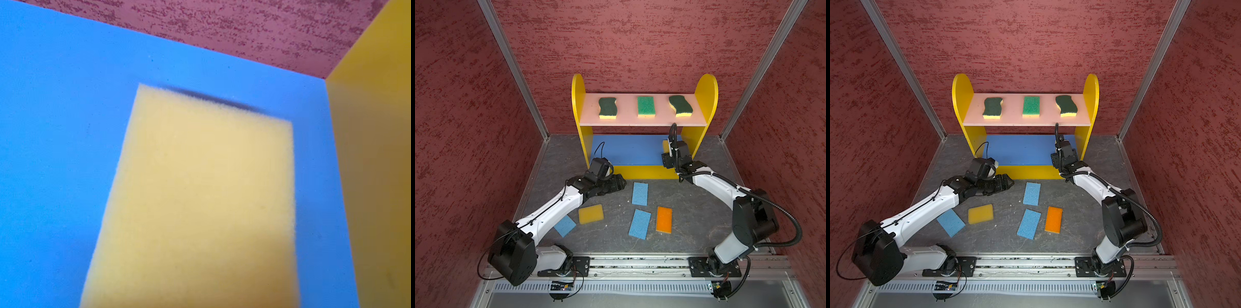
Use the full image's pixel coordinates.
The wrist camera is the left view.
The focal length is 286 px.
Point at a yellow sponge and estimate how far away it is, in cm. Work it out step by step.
Pixel: (199, 214)
Edge pixels: (101, 226), (296, 268)
Apparent size = √((296 − 101)² + (268 − 226)²) = 199 px
Actual size ≈ 6.6 cm
Depth = focal length × actual size / apparent size = 286 × 6.6 / 199 = 9.5 cm
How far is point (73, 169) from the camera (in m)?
0.13
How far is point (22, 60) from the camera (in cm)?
15.2
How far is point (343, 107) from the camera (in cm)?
16.6
